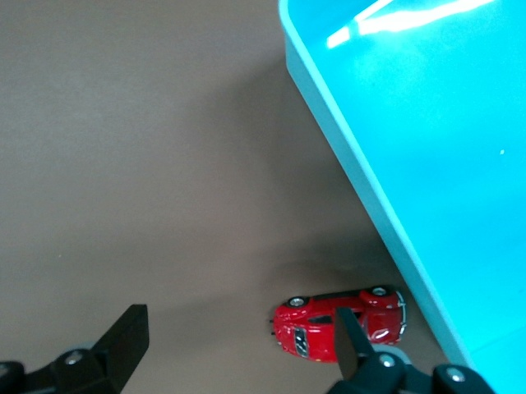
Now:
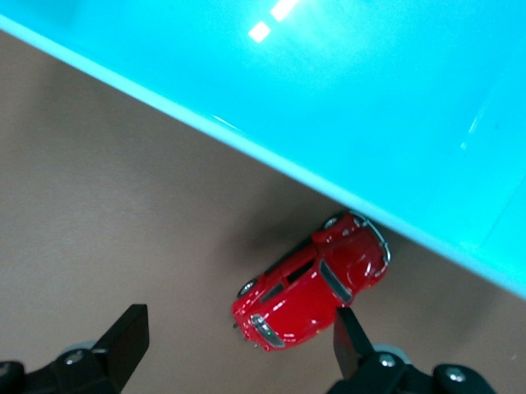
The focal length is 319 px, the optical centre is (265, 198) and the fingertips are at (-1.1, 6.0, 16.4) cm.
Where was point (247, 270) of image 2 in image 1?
[302, 289]
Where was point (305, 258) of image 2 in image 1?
[351, 307]
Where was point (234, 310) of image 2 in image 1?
[279, 313]
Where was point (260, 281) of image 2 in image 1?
[311, 303]
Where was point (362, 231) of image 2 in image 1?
[399, 311]
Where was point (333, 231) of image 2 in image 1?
[380, 298]
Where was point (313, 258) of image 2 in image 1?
[359, 311]
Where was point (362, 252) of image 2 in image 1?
[390, 325]
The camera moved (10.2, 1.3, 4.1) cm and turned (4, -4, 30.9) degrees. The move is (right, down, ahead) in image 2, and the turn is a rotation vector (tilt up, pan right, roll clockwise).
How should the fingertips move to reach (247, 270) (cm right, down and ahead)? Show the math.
Match in image 1: (302, 289)
Lens distortion: small
Without the rotation = (302, 289) rotated by (-4, 4, -30.9) degrees = (374, 275)
Shift in x = 374 - 247 = 127 px
Pixels from centre = 374 - 265 = 109 px
Depth = (focal length * move right - pixels from centre * move ahead) / shift = (319 * 10.2 - 109 * 4.1) / 127 = (3253.8 - 446.9) / 127 = 2806.9 / 127 = 22.1 cm
Right of the camera = (x - centre x) * depth / focal length = (247 - 265) * 22.1 / 319 = -1.2 cm
Down from the camera = (y - centre y) * depth / focal length = (270 - 198) * 22.1 / 319 = 5.0 cm
From the fingertips = (right, down, depth) - fingertips = (-1.2, 5.0, 22.1) - (-1.1, 6.0, 16.4) = (-0.1, -1.0, 5.7) cm
Between the fingers? no
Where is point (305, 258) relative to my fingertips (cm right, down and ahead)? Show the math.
Match in image 1: (351, 307)
Lens distortion: small
Without the rotation = (351, 307) rotated by (-4, 4, -30.9) degrees = (429, 265)
Shift in x = 429 - 305 = 124 px
Pixels from centre = 429 - 265 = 164 px
Depth = (focal length * move right - pixels from centre * move ahead) / shift = (319 * 10.2 - 164 * 4.1) / 124 = (3253.8 - 672.4) / 124 = 2581.4 / 124 = 20.8 cm
Right of the camera = (x - centre x) * depth / focal length = (305 - 265) * 20.8 / 319 = 2.6 cm
Down from the camera = (y - centre y) * depth / focal length = (258 - 198) * 20.8 / 319 = 3.9 cm
From the fingertips = (right, down, depth) - fingertips = (2.6, 3.9, 20.8) - (-1.1, 6.0, 16.4) = (3.7, -2.1, 4.4) cm
Between the fingers? no
